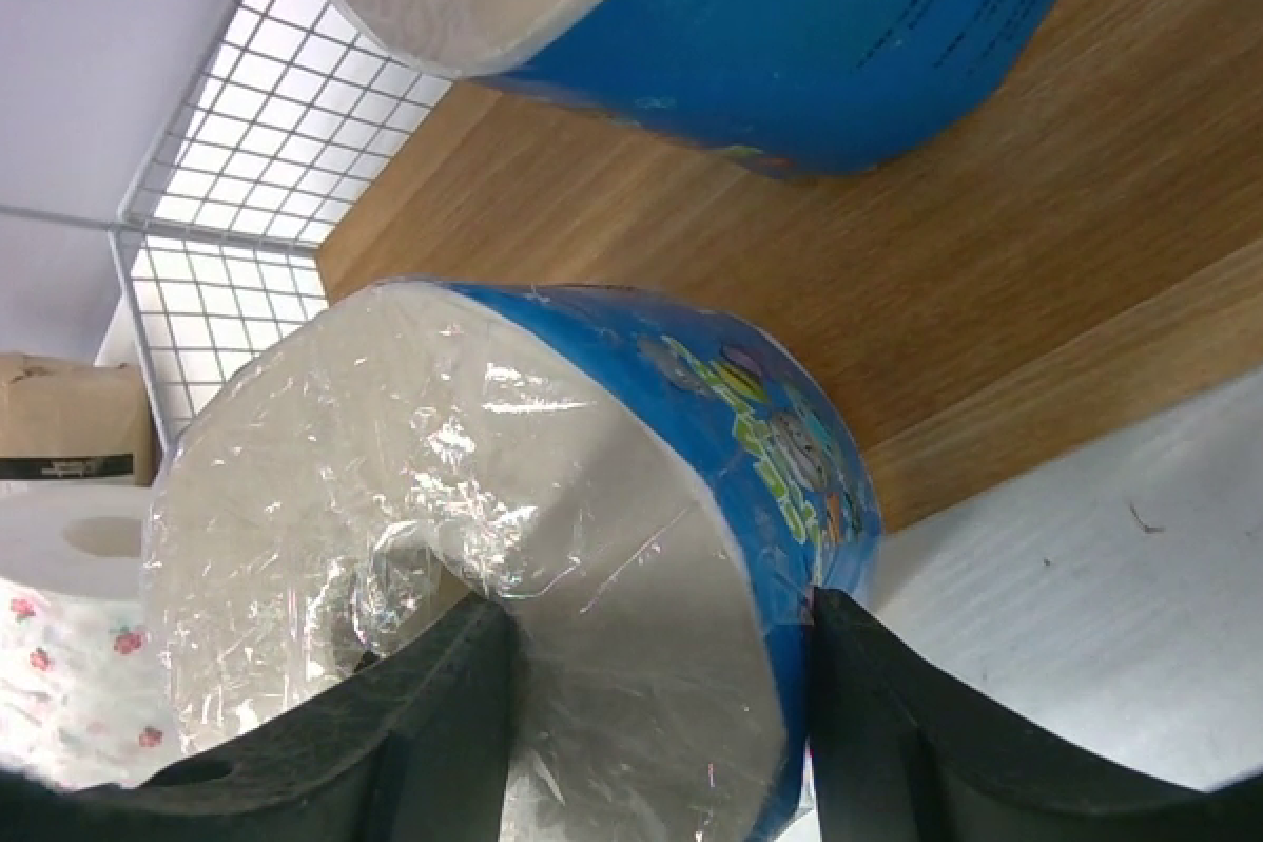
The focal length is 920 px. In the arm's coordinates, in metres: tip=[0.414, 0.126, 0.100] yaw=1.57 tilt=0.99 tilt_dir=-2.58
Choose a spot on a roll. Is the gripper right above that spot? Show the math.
Roll: at (566, 450)
Spot straight below the gripper: (886, 544)
Error right in the image ≈ 0.009 m (measured parallel to the ground, though from here the point appears left of the landing spot)
Error up in the image ≈ 0.026 m
Image right, in the arm's axes = (cos(yaw), sin(yaw)) = (cos(1.57), sin(1.57)) = (0.001, 1.000)
Image up, in the arm's axes = (-sin(yaw), cos(yaw)) = (-1.000, 0.001)
Move = error right * image right + error up * image up = 0.009 * (0.001, 1.000) + 0.026 * (-1.000, 0.001) = (-0.026, 0.009) m
Goal = tip + move = (0.414, 0.126) + (-0.026, 0.009) = (0.388, 0.135) m
Distance to move = sqrt((-0.026)^2 + 0.009^2) = 0.028 m
Lined up (within 0.02 m)? 0.028 >= 0.02, so no
